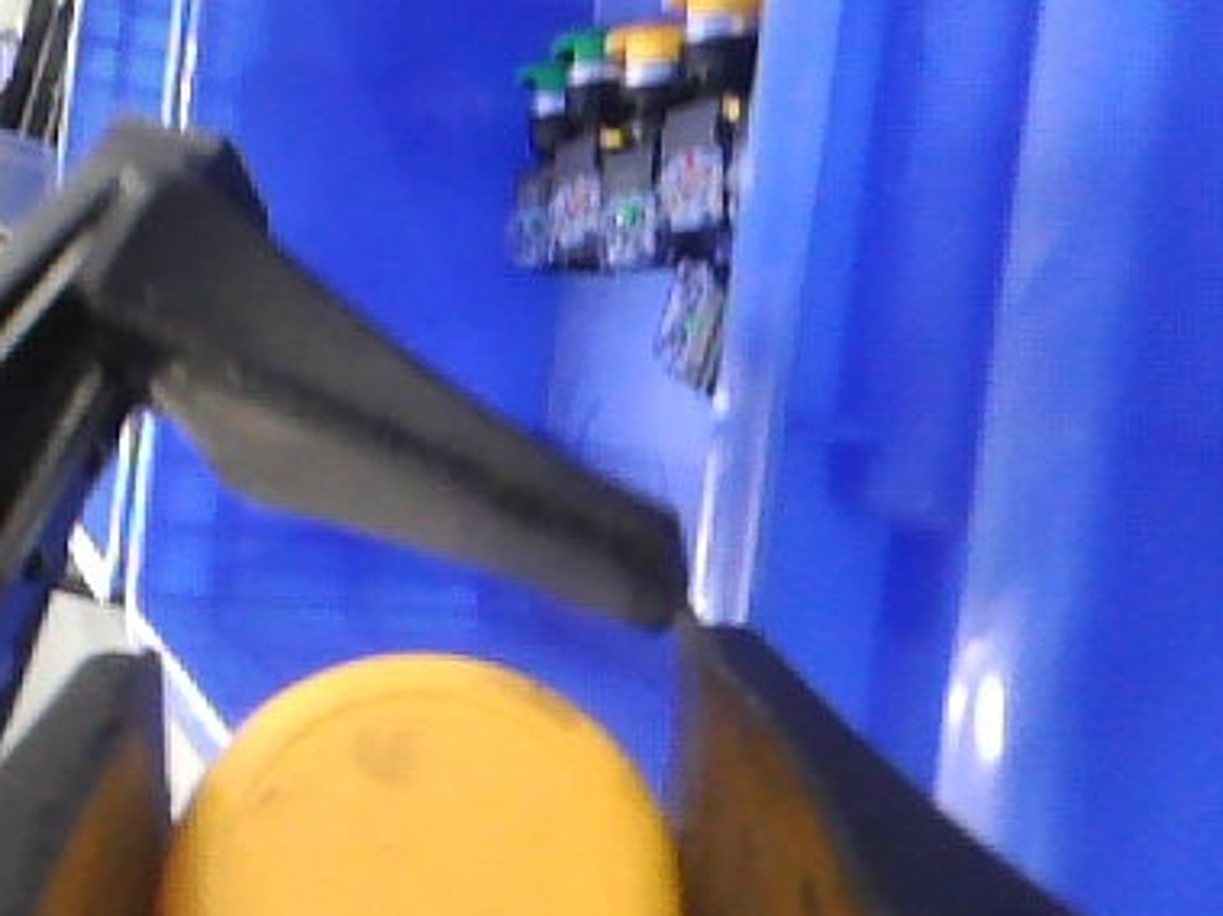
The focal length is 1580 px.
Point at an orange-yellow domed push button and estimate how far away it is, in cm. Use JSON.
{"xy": [424, 878], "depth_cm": 10.0}
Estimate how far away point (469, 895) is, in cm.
9.9
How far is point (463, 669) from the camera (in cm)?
10.7
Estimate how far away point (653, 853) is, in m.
0.10
